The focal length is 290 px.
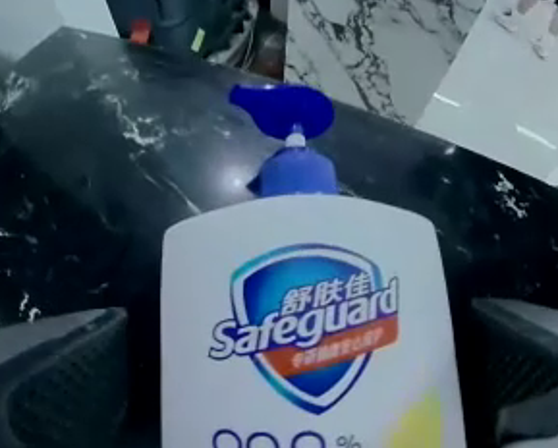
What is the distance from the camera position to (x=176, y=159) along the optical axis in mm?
150

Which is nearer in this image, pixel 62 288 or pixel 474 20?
pixel 62 288

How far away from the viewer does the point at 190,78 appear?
173 millimetres

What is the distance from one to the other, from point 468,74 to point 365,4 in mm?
1220

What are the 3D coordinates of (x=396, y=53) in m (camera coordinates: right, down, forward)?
(0.297, -0.426, 0.615)

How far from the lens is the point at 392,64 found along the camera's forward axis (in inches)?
25.66

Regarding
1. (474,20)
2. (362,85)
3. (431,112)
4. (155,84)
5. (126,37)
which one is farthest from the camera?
(431,112)

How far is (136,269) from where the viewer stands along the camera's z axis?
5.07 inches

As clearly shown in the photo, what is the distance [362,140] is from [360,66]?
0.69m

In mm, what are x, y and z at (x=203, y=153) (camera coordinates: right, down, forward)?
(-41, -37, 151)

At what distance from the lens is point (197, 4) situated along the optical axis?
0.63m

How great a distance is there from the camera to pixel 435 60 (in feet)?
1.92

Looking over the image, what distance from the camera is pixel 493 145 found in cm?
112.7

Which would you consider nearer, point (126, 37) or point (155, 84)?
point (155, 84)

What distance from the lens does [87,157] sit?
15.0 centimetres

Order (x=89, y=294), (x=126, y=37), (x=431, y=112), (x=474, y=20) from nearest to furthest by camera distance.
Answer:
(x=89, y=294) → (x=474, y=20) → (x=126, y=37) → (x=431, y=112)

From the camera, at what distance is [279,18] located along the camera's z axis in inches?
37.01

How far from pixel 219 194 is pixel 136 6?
0.70m

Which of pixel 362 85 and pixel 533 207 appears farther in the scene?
pixel 362 85

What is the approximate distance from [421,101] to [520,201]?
70.6 cm

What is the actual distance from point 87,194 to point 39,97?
0.10 metres

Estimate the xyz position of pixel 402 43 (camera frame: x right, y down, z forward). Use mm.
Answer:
(303, -438, 586)

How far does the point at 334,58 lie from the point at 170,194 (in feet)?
2.48
